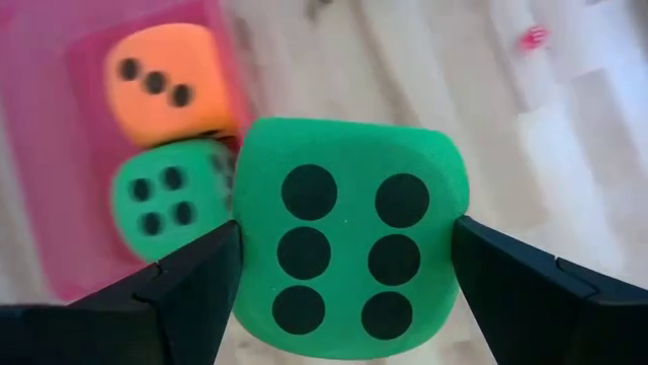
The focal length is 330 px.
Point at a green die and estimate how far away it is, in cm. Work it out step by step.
Pixel: (172, 183)
Opposite edges: (117, 224), (231, 162)
Apparent size = √((231 − 117)² + (224 − 162)²) = 130 px
True size ≈ 9.3 cm
Depth = focal length × true size / apparent size = 330 × 9.3 / 130 = 23.6 cm
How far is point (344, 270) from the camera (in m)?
0.10
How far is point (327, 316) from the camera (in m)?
0.11
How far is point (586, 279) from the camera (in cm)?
6.5
